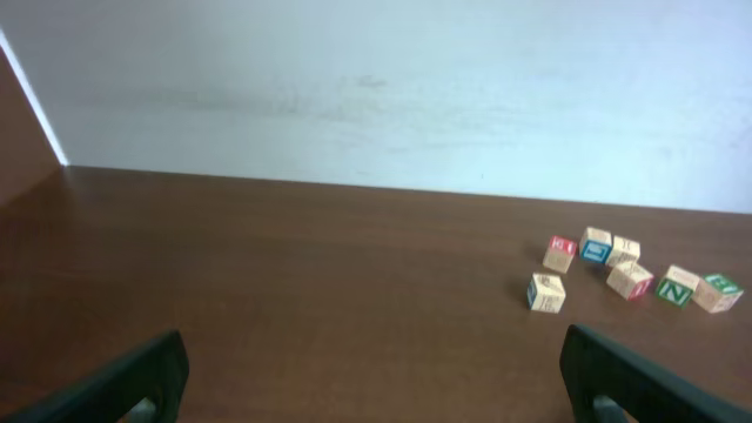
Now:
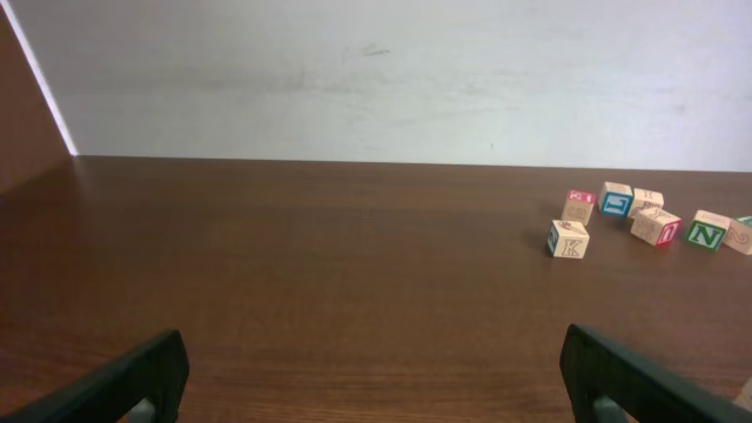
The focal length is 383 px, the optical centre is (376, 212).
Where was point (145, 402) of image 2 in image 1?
on the gripper
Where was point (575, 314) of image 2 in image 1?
[546, 376]
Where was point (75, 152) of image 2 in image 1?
[66, 161]
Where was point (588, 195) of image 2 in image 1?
[569, 244]
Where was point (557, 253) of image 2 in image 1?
[535, 306]
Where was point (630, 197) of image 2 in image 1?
[609, 247]
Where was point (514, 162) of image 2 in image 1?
[503, 193]
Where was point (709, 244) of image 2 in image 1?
[677, 301]
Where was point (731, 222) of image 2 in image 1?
[700, 281]
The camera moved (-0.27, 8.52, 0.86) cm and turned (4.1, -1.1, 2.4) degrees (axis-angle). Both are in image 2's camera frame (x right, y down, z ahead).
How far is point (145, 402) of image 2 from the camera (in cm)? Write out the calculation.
Same point in image 1: it moves with the camera, so can't triangulate
Depth by eye: about 8.1 cm
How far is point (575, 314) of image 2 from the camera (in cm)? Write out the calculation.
Same point in image 1: (546, 376)
Lens distortion: small
Corrected for the turn = (546, 376) rotated by (-4.1, 1.1, -2.4) degrees = (568, 403)
Shift in y = 403 - 314 = 89 px
Pixels from centre = 403 - 212 = 191 px
Depth = (focal length * move down - pixels from centre * move ahead) / shift = (383 * 8.52 - 191 * 0.86) / 89 = (3263.16 - 164.26) / 89 = 3098.9 / 89 = 34.8 cm
